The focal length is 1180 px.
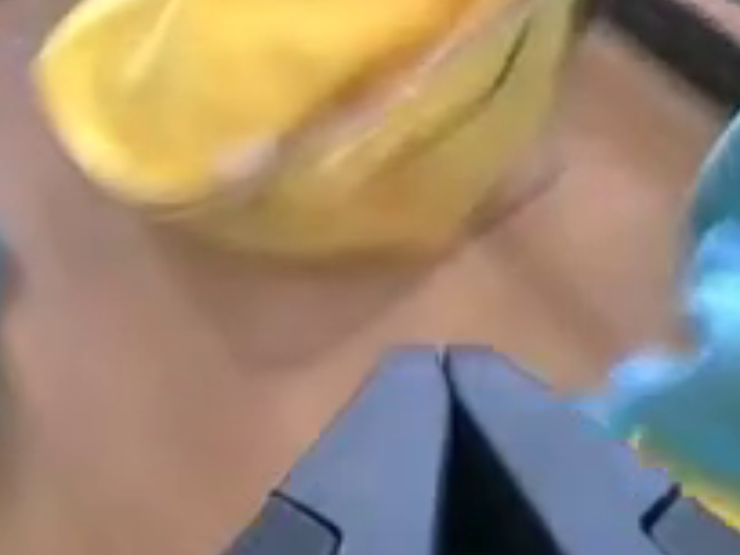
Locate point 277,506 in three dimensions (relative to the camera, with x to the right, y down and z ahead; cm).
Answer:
(-0.6, 1.4, 7.4)

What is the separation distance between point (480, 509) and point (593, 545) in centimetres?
1.8

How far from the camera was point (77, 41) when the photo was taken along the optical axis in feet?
1.33

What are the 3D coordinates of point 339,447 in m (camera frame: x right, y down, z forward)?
(-0.002, 0.012, 0.083)

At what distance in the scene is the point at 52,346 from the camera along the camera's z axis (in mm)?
401

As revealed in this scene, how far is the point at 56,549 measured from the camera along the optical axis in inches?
14.23

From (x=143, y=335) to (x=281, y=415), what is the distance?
0.06m

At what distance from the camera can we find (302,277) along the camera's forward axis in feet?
1.31

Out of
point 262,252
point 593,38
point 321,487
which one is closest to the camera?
point 321,487

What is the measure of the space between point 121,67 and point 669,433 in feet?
0.73

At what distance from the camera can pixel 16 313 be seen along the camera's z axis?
1.348 ft

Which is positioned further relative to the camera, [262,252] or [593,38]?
[593,38]

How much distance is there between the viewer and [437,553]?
0.233 ft

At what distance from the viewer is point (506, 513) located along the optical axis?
0.08 metres

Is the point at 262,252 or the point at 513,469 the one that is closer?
the point at 513,469

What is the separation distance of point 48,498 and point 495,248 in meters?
0.17

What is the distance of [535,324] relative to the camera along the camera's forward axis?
38.0cm
